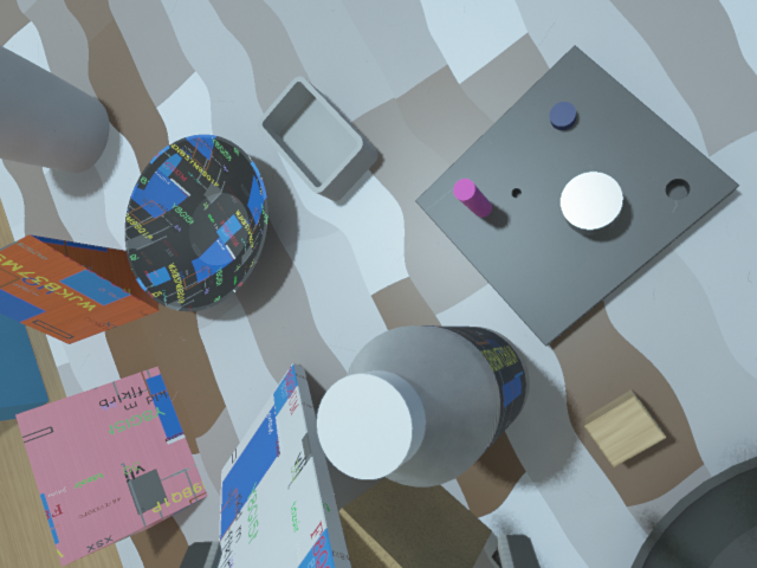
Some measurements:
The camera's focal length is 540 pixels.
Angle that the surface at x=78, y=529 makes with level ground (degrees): 50
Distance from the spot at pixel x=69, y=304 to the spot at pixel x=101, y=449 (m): 0.10
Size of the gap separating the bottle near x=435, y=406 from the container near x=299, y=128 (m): 0.11
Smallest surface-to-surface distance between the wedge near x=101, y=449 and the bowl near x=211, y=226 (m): 0.06
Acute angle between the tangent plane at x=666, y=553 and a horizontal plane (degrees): 33
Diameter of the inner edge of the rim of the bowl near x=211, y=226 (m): 0.11
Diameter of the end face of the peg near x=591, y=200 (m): 0.03
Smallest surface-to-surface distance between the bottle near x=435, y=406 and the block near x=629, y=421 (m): 0.03
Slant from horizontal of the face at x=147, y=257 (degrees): 42
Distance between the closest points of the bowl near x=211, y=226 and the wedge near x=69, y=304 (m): 0.01
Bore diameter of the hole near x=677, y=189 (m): 0.01
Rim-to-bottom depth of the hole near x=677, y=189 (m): 0.01
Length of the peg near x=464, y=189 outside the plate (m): 0.04
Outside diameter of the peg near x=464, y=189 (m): 0.01
